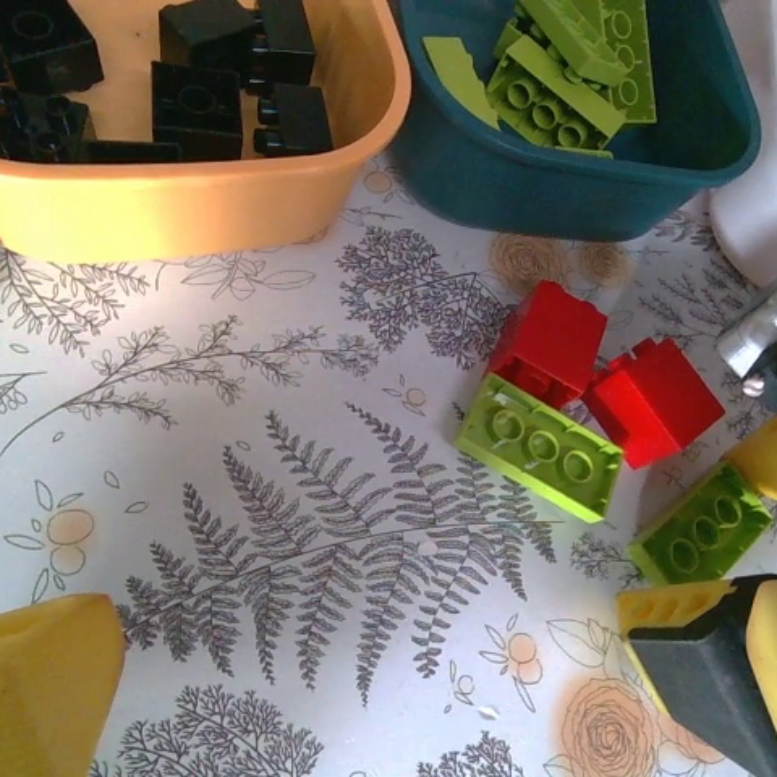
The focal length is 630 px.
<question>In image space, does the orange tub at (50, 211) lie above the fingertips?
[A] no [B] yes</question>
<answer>B</answer>
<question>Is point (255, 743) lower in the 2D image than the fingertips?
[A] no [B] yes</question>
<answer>B</answer>
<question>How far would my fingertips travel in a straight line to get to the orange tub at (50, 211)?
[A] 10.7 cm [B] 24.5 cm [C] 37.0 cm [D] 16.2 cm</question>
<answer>D</answer>
